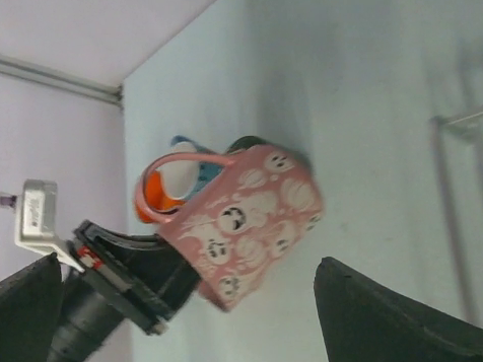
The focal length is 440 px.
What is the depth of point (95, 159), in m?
0.996
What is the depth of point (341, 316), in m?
0.122
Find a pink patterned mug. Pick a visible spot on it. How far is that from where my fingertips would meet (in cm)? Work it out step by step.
Where the fingertips would meet: pixel (187, 265), depth ~ 14.9 cm
Pink patterned mug: pixel (234, 230), depth ~ 31.9 cm
Ahead = object depth - fingertip depth = 31.9 - 14.9 = 17.0 cm
Right of the fingertips ~ 3.2 cm
Down from the fingertips ~ -0.6 cm
Straight-line distance = sqrt(ahead**2 + right**2 + down**2) = sqrt(17.0**2 + 3.2**2 + (-0.6)**2) = 17.3 cm
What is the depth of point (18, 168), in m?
0.878
